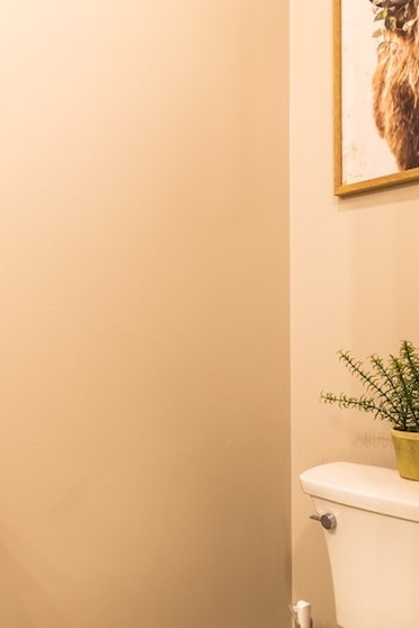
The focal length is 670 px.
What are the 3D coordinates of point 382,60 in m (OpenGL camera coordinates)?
(0.41, 0.60, -1.66)

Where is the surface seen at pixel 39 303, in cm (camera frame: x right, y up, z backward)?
(-34, 2, -136)

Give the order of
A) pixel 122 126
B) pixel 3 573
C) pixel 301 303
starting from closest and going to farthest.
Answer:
pixel 3 573
pixel 122 126
pixel 301 303

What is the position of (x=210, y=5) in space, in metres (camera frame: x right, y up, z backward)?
(0.00, 0.75, -1.70)

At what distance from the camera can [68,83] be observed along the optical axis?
4.69 feet

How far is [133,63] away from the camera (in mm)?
1544

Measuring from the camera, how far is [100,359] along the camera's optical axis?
1.45 m

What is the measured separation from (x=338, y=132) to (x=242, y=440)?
815mm

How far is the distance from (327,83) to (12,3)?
0.81 m

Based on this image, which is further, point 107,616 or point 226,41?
point 226,41

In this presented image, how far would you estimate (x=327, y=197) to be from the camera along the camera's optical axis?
1.77 meters

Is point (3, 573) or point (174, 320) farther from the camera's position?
point (174, 320)

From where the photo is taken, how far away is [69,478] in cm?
139

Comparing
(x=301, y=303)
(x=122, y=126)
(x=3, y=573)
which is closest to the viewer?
(x=3, y=573)

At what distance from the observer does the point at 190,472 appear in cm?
161

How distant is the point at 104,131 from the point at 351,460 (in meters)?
0.98

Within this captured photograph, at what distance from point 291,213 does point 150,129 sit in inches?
19.1

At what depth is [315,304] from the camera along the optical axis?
1.79 meters

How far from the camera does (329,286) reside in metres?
1.76

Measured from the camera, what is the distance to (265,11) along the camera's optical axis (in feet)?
5.99

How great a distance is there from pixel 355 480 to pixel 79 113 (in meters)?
0.98

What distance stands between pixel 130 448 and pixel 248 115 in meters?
0.90

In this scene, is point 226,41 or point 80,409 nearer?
point 80,409
